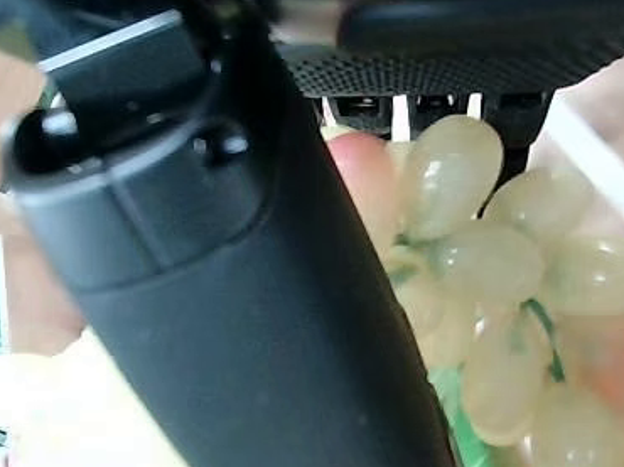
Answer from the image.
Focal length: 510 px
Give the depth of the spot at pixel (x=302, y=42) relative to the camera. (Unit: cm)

approximately 6.1 centimeters

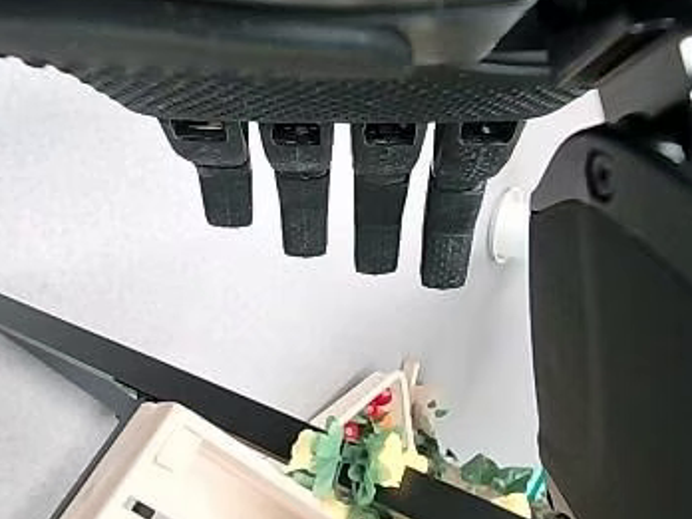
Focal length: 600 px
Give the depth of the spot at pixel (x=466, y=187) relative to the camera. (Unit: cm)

approximately 14.5 centimeters

